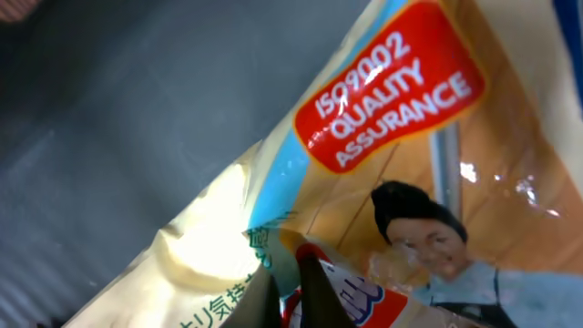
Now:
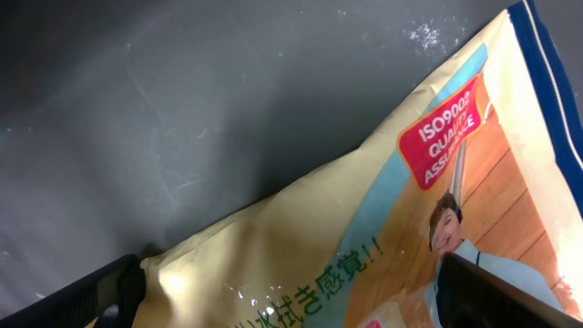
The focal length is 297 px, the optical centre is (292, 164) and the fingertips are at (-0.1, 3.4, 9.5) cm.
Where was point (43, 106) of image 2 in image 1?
[76, 107]
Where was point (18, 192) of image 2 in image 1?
[63, 189]
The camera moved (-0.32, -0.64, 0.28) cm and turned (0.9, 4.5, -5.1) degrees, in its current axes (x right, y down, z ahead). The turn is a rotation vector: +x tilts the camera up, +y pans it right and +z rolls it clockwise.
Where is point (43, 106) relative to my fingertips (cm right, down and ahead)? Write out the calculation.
Same point in image 1: (76, 107)
Lens distortion: small
Without the rotation = (76, 107) rotated by (-0.9, -4.5, 5.1) degrees = (45, 87)
Parallax in y = 87 - 106 = -19 px
Pixels from centre = 87 - 164 = -77 px
Depth = (focal length * move down - pixels from centre * move ahead) / parallax = (297 * (-0.64) - (-77) * 0.28) / (-19) = (-190.08 - (-21.56)) / (-19) = -168.52 / (-19) = 8.9 cm
Right of the camera = (x - centre x) * depth / focal length = (43 - 292) * 8.9 / 297 = -7.5 cm
Down from the camera = (y - centre y) * depth / focal length = (106 - 164) * 8.9 / 297 = -1.7 cm
From the fingertips = (right, down, depth) - fingertips = (-7.5, -1.7, 8.9) - (-0.1, 3.4, 9.5) = (-7.4, -5.1, -0.6) cm
If I closed now, would that point be between the fingertips? no
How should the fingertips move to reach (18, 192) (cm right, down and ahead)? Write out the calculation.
Same point in image 1: (63, 189)
Lens distortion: small
Without the rotation = (63, 189) rotated by (-0.9, -4.5, 5.1) degrees = (21, 173)
Parallax in y = 173 - 192 = -19 px
Pixels from centre = 173 - 164 = 9 px
Depth = (focal length * move down - pixels from centre * move ahead) / parallax = (297 * (-0.64) - 9 * 0.28) / (-19) = (-190.08 - 2.52) / (-19) = -192.6 / (-19) = 10.1 cm
Right of the camera: about -9.5 cm
Down from the camera: about 1.0 cm
From the fingertips = (right, down, depth) - fingertips = (-9.5, 1.0, 10.1) - (-0.1, 3.4, 9.5) = (-9.4, -2.4, 0.6) cm
If I closed now, would that point be between the fingertips? no
